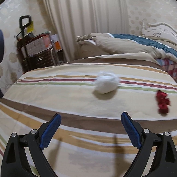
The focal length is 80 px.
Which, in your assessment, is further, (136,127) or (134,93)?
(134,93)

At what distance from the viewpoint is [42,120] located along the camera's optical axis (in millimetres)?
156

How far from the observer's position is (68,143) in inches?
4.56

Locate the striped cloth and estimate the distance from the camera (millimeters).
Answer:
(49, 95), 217 millimeters

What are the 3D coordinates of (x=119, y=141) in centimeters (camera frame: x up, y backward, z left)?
(-8.5, -10.9, -5.0)

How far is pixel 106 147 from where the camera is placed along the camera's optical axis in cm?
10.5

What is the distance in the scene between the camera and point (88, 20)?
4.600 ft

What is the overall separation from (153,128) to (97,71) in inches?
9.34

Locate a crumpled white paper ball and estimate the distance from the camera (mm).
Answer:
[106,83], 173 mm

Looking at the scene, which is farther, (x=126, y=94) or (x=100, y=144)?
(x=126, y=94)

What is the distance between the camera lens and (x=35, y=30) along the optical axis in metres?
1.210

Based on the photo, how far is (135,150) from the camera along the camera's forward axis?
0.292 feet

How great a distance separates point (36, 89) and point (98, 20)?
2.004 metres

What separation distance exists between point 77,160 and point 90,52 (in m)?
1.100

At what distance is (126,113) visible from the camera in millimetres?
101

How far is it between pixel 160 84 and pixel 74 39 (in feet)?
6.054

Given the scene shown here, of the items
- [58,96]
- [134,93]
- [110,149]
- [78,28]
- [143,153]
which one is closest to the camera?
[143,153]

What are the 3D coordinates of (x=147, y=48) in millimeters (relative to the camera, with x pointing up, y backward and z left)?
(241, -365, -347)

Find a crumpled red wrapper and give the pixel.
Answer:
(162, 102)

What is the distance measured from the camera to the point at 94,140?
0.117 meters
